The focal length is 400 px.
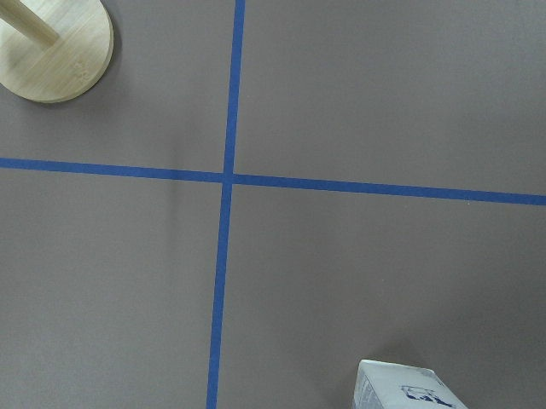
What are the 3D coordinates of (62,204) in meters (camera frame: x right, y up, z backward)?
(-0.212, 0.002, -0.399)

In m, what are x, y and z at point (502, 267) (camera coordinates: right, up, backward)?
(0.229, -0.060, -0.395)

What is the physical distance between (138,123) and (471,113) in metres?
0.334

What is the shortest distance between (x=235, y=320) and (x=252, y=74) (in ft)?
0.814

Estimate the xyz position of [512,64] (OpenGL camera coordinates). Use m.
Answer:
(0.241, 0.144, -0.398)

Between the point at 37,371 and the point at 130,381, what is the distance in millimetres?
94

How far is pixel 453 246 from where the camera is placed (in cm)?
39.5

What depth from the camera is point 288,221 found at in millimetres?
397

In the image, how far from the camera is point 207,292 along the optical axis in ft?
1.301

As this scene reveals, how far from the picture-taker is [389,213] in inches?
15.61

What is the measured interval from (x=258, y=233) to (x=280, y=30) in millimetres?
207

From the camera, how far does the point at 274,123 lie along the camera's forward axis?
399 millimetres

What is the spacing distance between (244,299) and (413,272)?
0.170m

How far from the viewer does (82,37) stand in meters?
0.389

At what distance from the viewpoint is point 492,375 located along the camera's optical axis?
0.393m

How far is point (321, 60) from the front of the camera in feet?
1.311

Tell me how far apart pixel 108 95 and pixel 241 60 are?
0.454 feet

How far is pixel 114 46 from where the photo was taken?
402 mm
